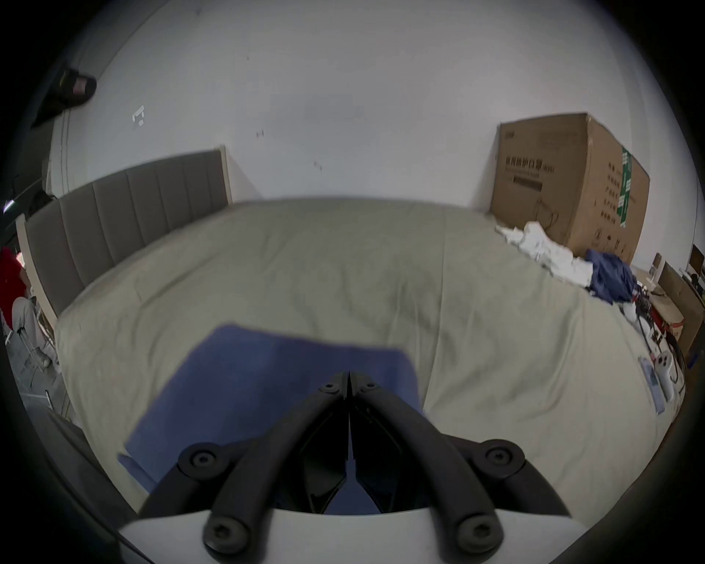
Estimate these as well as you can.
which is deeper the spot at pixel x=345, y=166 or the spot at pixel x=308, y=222 spot at pixel x=345, y=166
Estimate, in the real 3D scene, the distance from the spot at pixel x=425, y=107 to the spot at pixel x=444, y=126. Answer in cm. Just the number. 12.8
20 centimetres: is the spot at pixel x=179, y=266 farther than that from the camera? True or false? true
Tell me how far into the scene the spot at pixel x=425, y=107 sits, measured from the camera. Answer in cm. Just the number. 71.3
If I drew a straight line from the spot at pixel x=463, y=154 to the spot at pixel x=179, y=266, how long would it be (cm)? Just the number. 119.8
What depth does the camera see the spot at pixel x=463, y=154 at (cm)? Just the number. 80.4
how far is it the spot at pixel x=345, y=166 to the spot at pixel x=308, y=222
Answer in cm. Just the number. 52.8
